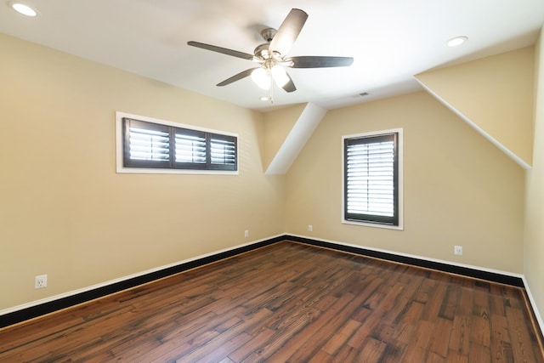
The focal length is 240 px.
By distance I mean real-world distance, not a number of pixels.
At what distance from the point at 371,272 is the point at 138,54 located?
402cm

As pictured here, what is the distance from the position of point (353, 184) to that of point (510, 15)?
2803mm

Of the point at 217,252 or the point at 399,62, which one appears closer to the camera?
the point at 399,62

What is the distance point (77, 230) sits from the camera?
258 cm

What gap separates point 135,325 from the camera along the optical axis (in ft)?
7.32

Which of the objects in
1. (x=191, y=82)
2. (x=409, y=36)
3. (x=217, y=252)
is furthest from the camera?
(x=217, y=252)

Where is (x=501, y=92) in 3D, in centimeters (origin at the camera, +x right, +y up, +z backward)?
(244, 95, -253)

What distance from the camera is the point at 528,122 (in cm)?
240

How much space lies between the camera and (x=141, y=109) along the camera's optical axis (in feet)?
10.1

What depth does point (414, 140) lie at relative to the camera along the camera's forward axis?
3.66 m

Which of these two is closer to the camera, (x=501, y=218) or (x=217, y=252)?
(x=501, y=218)

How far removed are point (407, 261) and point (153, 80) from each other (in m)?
4.56

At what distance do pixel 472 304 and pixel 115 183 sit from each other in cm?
423

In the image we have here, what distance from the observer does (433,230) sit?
11.5ft

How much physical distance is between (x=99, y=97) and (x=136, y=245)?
1.82m

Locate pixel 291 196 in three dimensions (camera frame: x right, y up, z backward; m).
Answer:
(0.44, -0.34, -5.23)

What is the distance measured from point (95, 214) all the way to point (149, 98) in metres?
1.59

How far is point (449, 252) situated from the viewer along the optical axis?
11.1 ft

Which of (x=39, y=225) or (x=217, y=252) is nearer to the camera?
(x=39, y=225)

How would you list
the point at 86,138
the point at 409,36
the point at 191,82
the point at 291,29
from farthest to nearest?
the point at 191,82 → the point at 86,138 → the point at 409,36 → the point at 291,29

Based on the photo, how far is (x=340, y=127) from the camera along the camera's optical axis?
4.49 metres

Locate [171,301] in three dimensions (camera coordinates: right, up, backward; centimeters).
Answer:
(-113, -135, -268)

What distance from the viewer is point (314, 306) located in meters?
2.55
